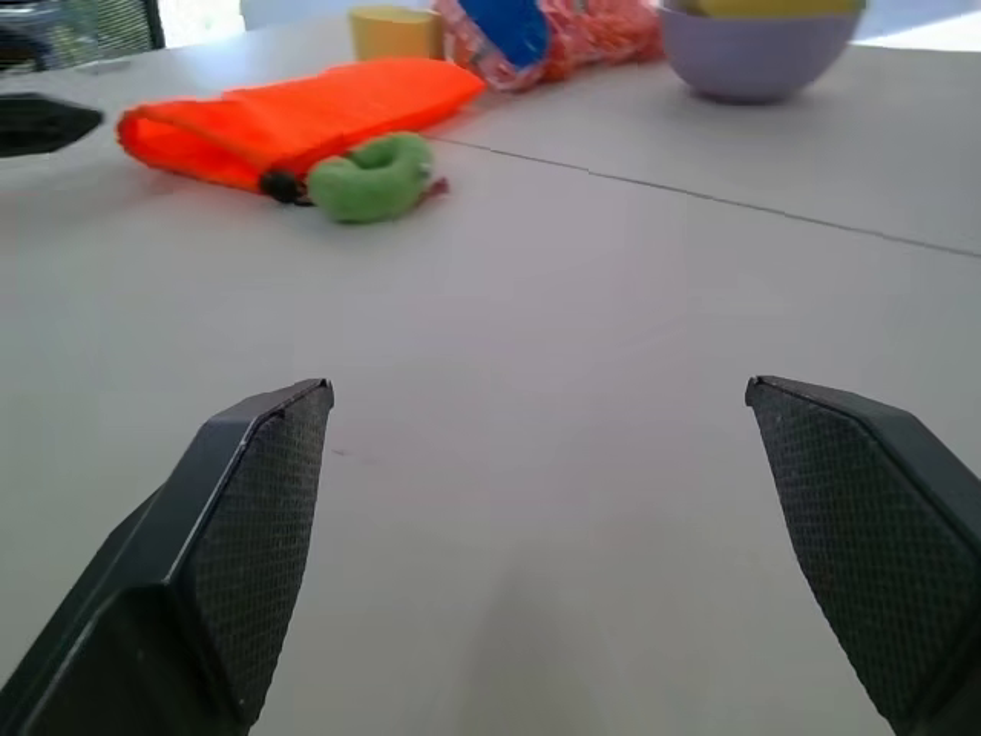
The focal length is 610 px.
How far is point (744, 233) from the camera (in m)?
0.253
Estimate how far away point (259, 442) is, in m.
0.072
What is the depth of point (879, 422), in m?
0.072
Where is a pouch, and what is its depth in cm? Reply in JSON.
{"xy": [292, 115], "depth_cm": 34.0}
